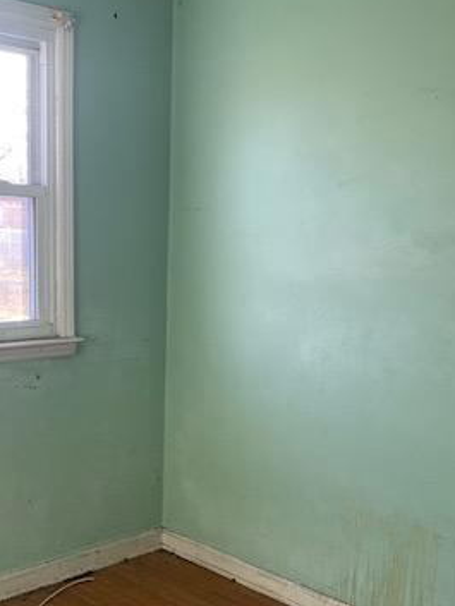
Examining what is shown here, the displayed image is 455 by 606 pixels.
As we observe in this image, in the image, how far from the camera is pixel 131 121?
3276mm

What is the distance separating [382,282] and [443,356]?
0.34 meters

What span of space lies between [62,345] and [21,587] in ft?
3.24

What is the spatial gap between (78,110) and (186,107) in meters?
0.50

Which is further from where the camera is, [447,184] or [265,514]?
[265,514]

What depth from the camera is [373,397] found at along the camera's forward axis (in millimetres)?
2783

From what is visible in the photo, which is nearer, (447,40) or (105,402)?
(447,40)

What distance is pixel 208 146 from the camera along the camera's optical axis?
328cm

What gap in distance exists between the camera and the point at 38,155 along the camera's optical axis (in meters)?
3.01

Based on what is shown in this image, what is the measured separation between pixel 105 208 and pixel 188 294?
20.3 inches

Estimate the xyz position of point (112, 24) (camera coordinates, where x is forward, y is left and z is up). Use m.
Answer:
(3.17, 0.46, 1.10)

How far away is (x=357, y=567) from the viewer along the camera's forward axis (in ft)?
9.33

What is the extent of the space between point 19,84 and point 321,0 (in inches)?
44.9

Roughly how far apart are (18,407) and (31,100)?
1170 mm

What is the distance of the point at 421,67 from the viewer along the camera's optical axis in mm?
2627

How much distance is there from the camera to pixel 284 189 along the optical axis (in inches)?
119

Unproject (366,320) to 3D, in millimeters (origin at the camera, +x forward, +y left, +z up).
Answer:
(2797, -490, -64)

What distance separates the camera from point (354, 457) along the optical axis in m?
2.84

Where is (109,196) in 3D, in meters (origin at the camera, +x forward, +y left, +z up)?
(3.23, 0.49, 0.43)

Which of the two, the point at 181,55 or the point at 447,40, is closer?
the point at 447,40

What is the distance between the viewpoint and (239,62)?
315cm
